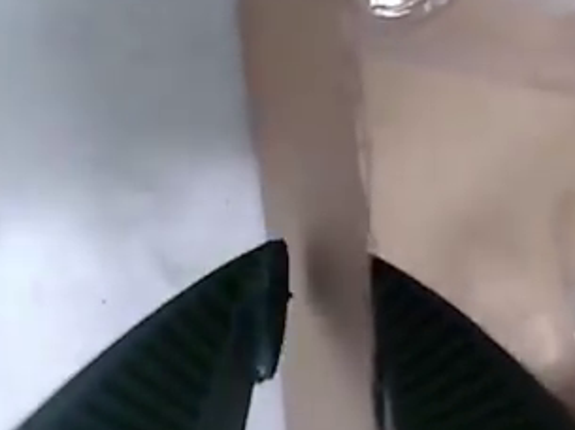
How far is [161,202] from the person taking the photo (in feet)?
0.566

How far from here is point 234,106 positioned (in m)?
0.173

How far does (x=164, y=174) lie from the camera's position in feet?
0.563

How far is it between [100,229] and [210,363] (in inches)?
2.56

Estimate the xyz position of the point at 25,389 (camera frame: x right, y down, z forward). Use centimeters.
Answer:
(-5.1, 3.4, 17.2)

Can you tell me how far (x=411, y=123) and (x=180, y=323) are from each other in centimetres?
8.6

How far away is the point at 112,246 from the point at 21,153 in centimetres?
2.5

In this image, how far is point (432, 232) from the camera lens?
0.196m

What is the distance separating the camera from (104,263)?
0.562 ft

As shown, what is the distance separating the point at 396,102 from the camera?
0.600ft

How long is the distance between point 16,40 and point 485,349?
0.100 metres

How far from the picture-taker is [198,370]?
0.111 meters

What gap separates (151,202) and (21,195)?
0.079 ft

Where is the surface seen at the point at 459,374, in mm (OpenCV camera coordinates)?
(22, 20, 108)

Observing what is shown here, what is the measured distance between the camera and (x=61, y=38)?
159mm

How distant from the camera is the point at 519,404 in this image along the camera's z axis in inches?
4.02

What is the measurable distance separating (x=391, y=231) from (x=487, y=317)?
0.039m

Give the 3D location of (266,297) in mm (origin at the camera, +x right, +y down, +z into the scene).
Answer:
(-3, 12, 130)
